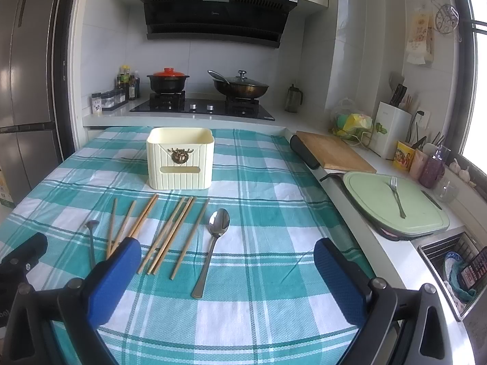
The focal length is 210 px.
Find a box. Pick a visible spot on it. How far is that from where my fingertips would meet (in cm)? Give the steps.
Where the fingertips would meet: at (228, 234), depth ≈ 12.9 cm
Box: at (179, 154), depth ≈ 46.8 cm
Forward = object depth - fingertip depth = 46.8 - 12.9 = 33.9 cm
Right of the fingertips ≈ -10.8 cm
Down from the fingertips ≈ -8.5 cm
Distance = √(forward² + right² + down²) = √(33.9² + (-10.8)² + (-8.5)²) = 36.6 cm
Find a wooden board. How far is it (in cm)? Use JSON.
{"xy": [333, 153], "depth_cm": 64.5}
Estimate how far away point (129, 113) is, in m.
0.934
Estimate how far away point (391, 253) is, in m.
0.282
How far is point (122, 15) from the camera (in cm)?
95.9
